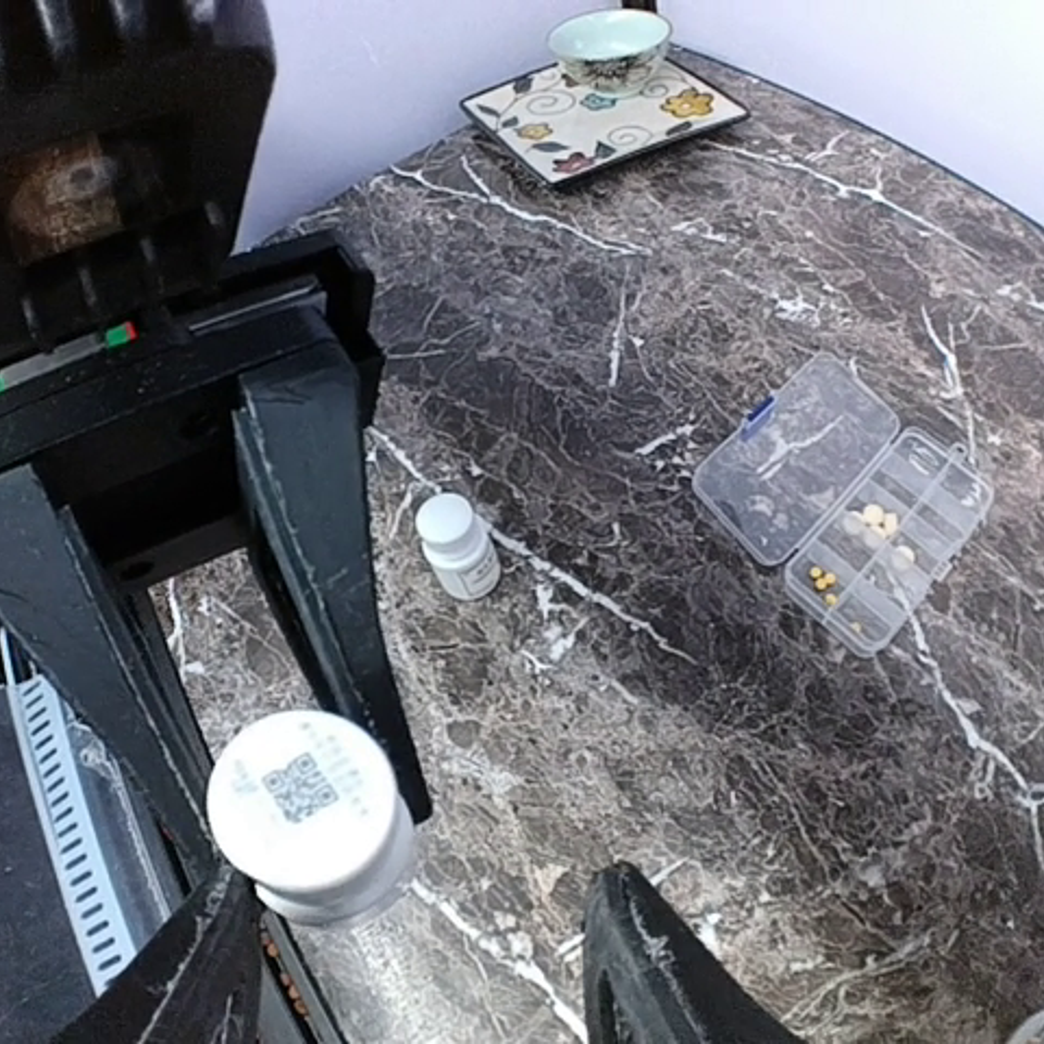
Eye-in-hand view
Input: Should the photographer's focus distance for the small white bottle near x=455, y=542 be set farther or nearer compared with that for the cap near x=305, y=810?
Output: Farther.
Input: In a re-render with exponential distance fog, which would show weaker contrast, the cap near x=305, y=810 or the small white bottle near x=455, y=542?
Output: The small white bottle.
